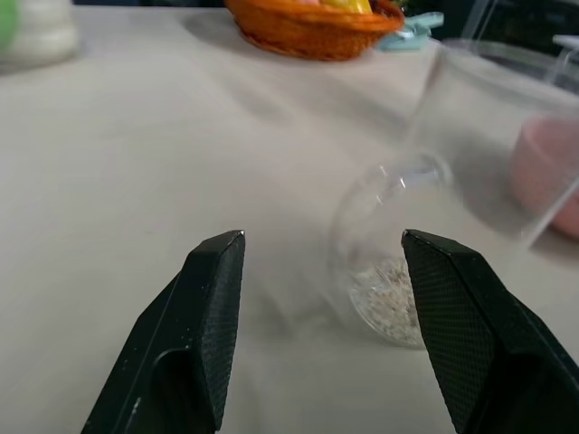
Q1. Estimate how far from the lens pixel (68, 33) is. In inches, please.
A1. 13.1 in.

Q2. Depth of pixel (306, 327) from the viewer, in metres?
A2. 0.159 m.

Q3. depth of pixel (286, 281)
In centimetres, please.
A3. 17.7 cm.

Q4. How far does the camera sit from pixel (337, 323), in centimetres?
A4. 16.3 cm.

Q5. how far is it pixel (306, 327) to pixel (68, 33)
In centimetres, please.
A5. 35.5 cm.

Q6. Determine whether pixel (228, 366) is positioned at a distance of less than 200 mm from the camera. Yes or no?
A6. Yes.

